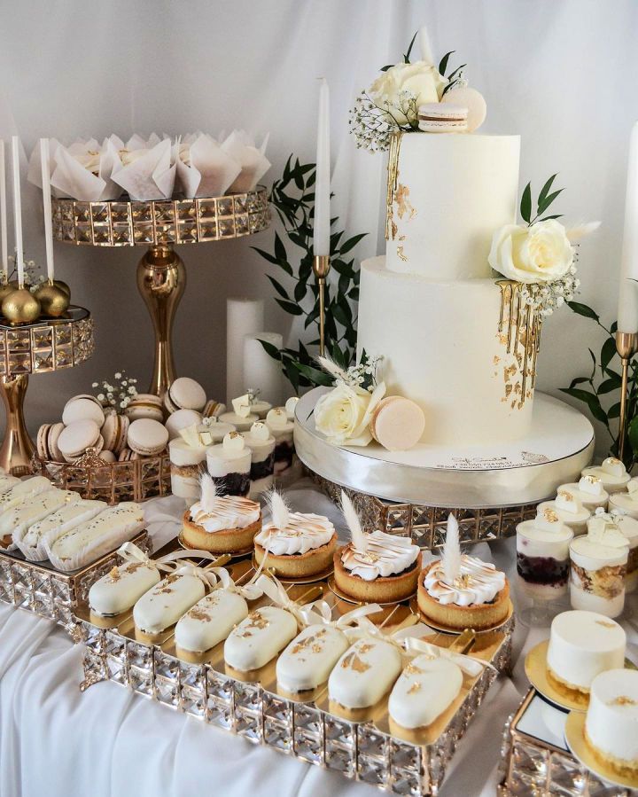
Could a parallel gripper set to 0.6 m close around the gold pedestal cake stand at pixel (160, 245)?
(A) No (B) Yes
(B)
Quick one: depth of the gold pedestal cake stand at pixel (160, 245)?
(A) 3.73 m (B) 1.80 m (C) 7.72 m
(B)
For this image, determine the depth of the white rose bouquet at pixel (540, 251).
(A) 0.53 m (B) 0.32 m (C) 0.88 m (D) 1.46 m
(D)
